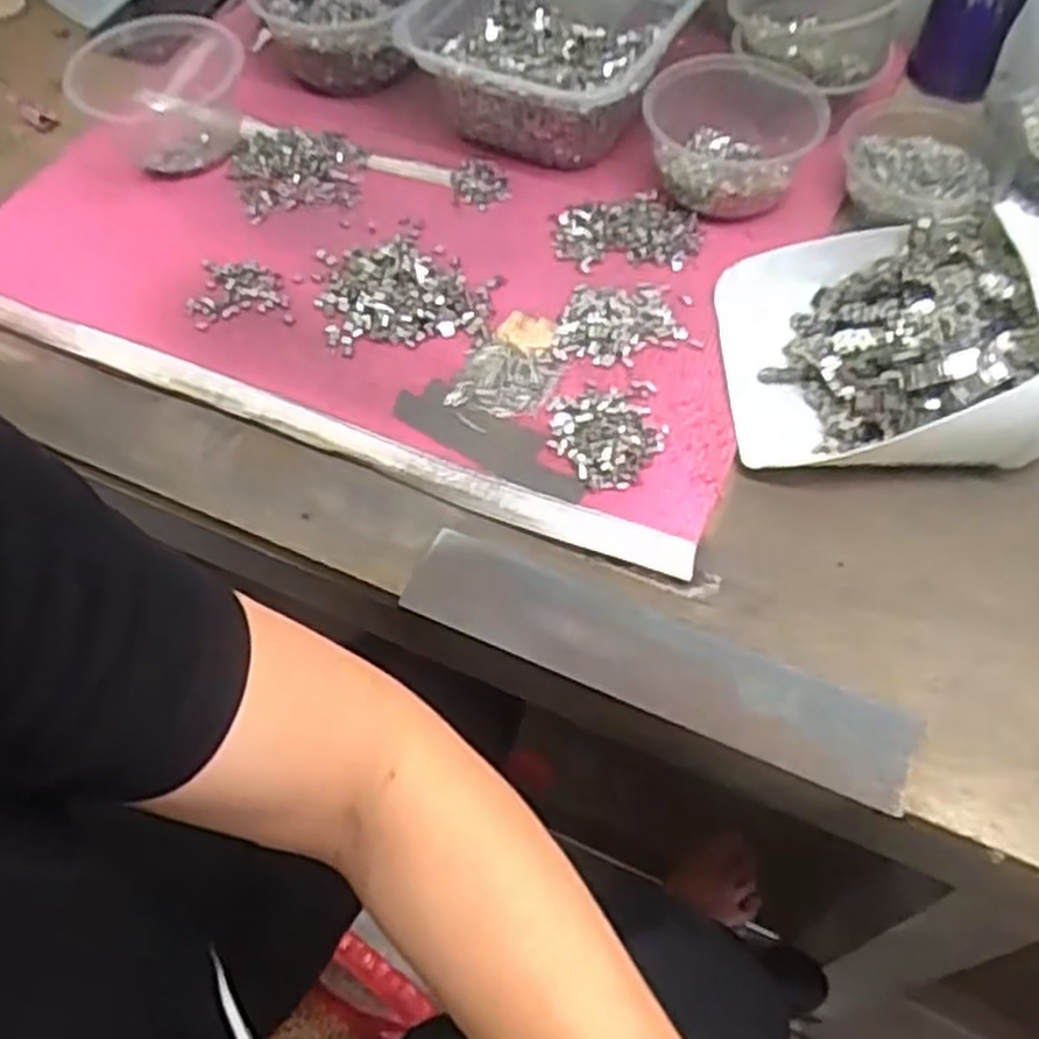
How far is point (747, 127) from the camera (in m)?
0.588
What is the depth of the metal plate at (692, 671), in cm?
44.1
